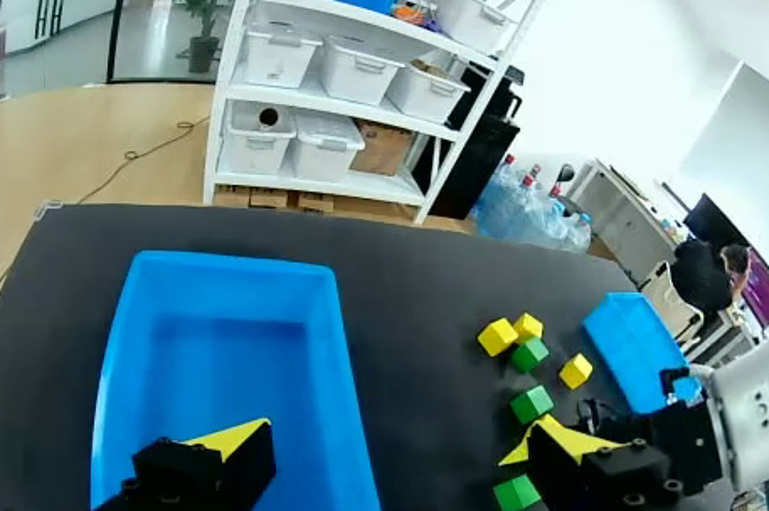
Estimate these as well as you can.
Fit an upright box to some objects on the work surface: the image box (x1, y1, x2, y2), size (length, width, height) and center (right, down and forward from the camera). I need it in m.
- green cube: [510, 385, 554, 425]; [0.032, 0.029, 0.030]; [0.156, 0.161, 0.333] m

